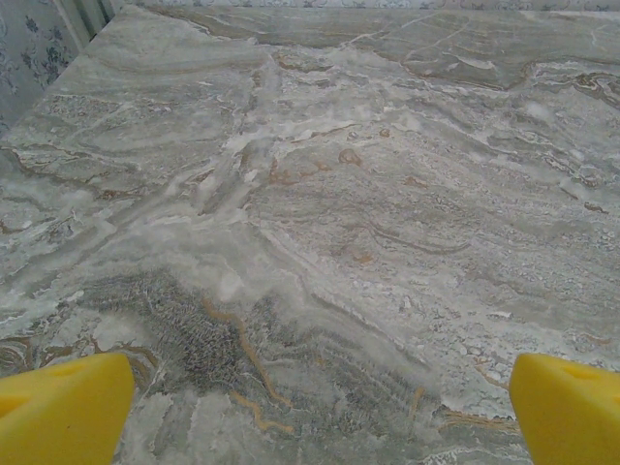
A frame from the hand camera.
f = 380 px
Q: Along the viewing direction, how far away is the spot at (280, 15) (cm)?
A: 36.4 cm.
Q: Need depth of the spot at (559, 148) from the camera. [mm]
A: Its depth is about 237 mm.
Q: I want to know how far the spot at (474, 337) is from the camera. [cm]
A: Its depth is about 16.3 cm.
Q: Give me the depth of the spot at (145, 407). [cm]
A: Maybe 14.9 cm.
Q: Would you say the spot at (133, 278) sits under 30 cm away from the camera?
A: Yes.
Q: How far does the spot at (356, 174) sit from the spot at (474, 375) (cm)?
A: Just about 12.4 cm.
